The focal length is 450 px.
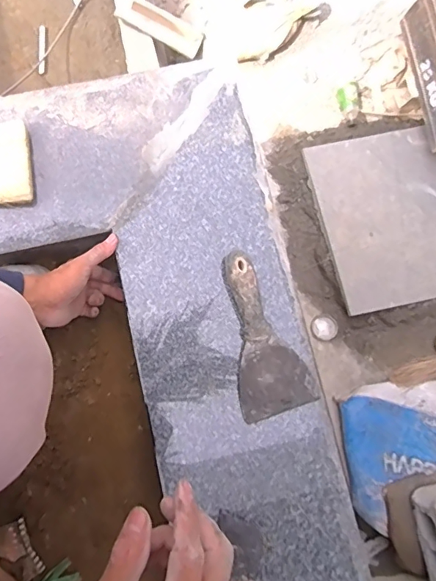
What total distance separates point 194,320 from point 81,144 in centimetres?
27.5

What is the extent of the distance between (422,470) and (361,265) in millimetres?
695

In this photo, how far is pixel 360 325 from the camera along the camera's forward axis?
5.617 ft

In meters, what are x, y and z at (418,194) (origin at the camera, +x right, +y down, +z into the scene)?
(0.709, -0.358, 1.762)

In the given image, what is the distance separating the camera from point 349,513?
0.57 meters

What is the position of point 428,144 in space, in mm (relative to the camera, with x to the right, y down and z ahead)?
(747, -540, 1759)

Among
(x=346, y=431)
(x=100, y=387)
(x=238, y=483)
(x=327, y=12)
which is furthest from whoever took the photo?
(x=327, y=12)

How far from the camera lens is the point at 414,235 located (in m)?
1.71

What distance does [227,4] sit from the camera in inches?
68.24

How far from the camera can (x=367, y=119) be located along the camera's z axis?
72.03 inches

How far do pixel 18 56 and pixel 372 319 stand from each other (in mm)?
1654

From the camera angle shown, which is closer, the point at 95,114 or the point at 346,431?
the point at 95,114

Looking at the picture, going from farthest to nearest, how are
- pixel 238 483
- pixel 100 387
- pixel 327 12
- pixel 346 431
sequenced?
pixel 327 12
pixel 346 431
pixel 100 387
pixel 238 483

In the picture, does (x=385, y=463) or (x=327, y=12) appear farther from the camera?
(x=327, y=12)

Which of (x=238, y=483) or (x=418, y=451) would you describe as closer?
(x=238, y=483)

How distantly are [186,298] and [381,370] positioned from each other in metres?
1.31

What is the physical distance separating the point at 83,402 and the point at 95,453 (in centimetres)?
7.1

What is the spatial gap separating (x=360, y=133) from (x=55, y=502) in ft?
5.50

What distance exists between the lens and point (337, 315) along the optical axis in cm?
166.5

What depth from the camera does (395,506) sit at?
1635mm

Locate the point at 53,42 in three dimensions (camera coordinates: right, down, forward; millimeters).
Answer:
(-629, -947, 1594)

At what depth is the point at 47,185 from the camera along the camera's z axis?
1.812 feet

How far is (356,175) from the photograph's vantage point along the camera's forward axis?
1.70 metres
